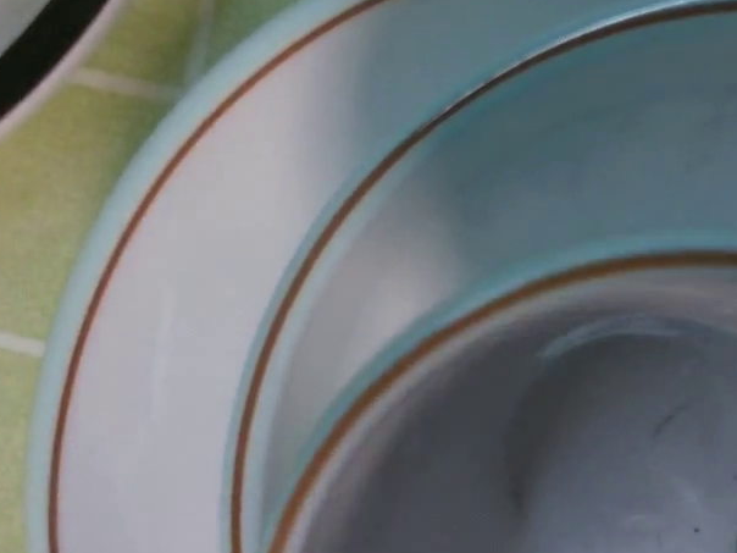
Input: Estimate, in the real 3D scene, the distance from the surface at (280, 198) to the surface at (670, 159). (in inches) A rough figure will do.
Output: 2 inches
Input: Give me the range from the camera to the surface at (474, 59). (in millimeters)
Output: 159 millimeters
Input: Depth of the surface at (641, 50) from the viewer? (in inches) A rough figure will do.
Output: 6 inches
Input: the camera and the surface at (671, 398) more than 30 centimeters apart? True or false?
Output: false
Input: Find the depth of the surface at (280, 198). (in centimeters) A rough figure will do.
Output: 17 centimeters
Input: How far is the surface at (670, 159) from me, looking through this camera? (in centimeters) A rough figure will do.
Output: 16 centimeters
